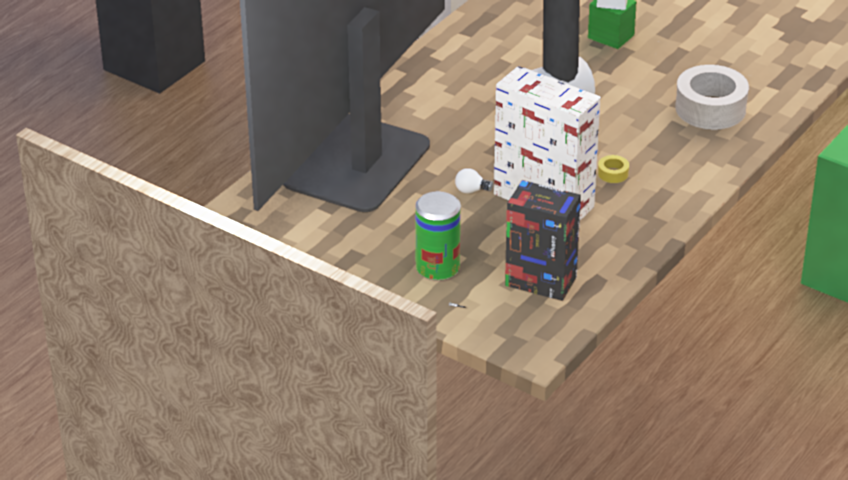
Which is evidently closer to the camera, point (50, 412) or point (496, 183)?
point (496, 183)

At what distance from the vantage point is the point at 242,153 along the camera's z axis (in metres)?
4.981

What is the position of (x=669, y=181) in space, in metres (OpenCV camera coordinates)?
(0.386, -0.092, 3.403)

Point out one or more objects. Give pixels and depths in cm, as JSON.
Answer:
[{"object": "block", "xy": [612, 24], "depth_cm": 367.4}, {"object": "monitor", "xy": [318, 87], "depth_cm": 322.0}]

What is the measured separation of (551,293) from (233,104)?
6.899 ft

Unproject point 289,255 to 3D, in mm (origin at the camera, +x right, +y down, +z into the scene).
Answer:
(-169, 20, 2723)

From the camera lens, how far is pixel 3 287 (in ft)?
15.107

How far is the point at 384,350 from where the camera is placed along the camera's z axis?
2701mm

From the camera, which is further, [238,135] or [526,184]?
[238,135]

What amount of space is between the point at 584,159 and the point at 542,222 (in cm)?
19.7

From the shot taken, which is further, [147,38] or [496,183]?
[147,38]

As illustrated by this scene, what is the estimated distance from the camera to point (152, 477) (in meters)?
3.184

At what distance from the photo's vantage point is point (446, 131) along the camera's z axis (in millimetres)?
3511

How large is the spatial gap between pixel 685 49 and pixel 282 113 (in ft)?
2.867

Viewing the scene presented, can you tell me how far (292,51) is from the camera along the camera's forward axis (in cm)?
310.6

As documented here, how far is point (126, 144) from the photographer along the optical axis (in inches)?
197.26

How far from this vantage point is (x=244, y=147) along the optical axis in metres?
4.999

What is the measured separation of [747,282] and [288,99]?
1741mm
